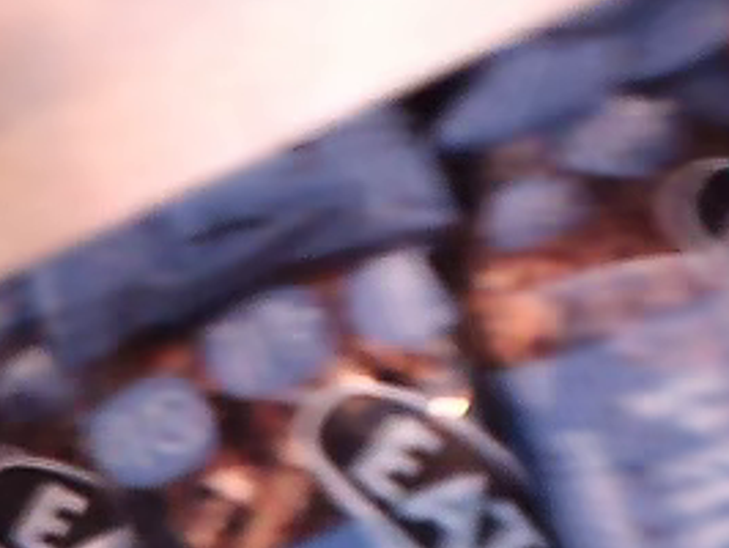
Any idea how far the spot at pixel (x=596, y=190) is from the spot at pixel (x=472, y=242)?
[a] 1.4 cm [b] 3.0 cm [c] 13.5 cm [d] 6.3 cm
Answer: a
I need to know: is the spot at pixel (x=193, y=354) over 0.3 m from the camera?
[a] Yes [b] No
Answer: b
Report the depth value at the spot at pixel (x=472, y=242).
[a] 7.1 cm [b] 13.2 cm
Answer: b
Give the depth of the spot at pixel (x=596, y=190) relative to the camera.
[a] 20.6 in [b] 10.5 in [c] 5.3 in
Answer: c
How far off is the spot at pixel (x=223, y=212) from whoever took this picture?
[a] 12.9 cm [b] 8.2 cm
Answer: a
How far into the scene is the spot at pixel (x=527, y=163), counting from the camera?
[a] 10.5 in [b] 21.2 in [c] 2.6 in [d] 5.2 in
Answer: d
